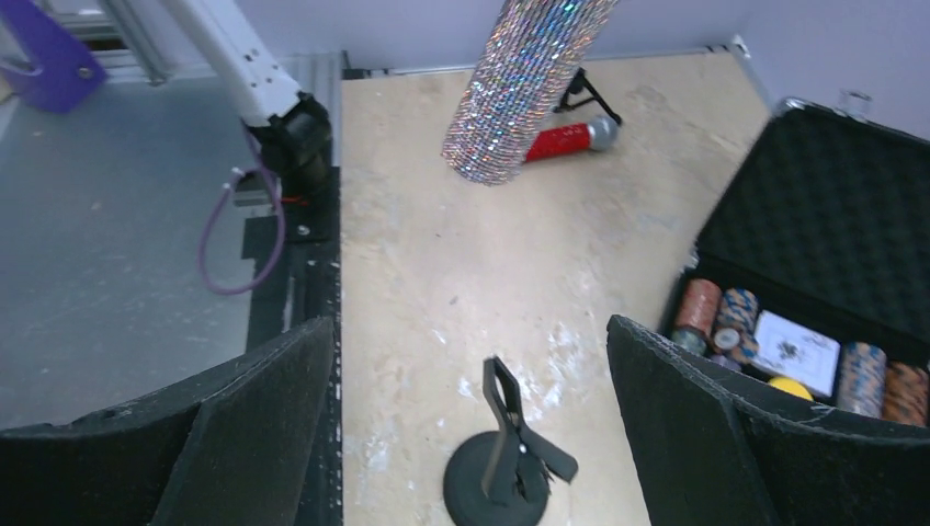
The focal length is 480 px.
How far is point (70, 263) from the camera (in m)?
0.61
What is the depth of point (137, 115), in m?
0.74
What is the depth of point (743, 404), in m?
0.08
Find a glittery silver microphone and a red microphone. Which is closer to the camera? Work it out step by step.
Glittery silver microphone: at (544, 33), depth ≈ 18.3 cm
Red microphone: at (586, 136), depth ≈ 70.0 cm
Compare the depths: 18.3 < 70.0
Closer to the camera: glittery silver microphone
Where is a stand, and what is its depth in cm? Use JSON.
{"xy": [505, 462], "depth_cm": 25.5}
